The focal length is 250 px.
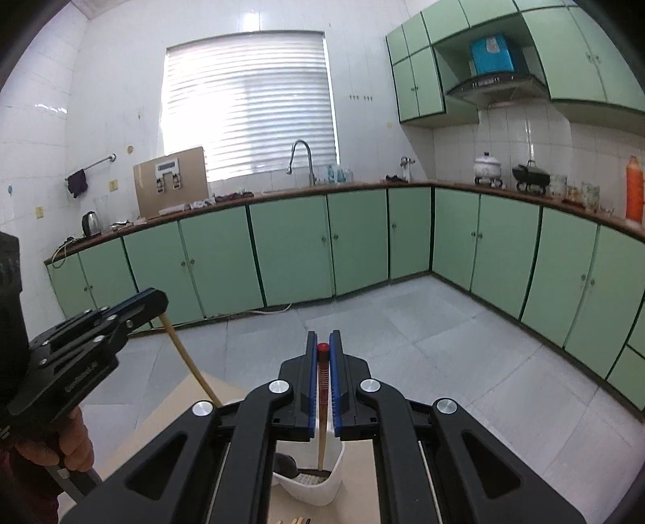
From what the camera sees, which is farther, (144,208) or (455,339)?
(144,208)

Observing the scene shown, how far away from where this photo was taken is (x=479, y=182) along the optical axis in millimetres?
1470

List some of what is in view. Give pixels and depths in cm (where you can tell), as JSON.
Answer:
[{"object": "red-topped wooden chopstick", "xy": [321, 415]}, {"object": "grey tiled floor", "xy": [423, 323], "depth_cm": 140.1}, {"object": "light brown table", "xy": [161, 419], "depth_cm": 33.7}]

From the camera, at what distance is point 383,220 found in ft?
5.515

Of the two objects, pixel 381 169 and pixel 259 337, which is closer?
pixel 259 337

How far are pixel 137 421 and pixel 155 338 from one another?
74.6 cm

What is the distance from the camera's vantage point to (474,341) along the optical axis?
3.800 ft

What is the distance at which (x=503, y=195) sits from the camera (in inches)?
43.74

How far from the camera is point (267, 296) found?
1.623 metres

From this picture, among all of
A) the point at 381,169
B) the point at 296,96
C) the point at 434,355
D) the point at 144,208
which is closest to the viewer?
the point at 434,355

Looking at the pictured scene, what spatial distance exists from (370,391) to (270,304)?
5.329 feet

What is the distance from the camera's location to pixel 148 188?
1.315 metres

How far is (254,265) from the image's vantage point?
152.2cm

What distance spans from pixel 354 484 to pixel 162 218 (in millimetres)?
1579

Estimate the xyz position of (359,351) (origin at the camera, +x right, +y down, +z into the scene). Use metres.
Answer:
(0.194, 0.402, 1.240)

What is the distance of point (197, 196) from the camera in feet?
4.804

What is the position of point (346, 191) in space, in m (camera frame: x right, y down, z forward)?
(0.153, -0.531, 1.514)

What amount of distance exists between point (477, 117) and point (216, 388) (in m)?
2.461
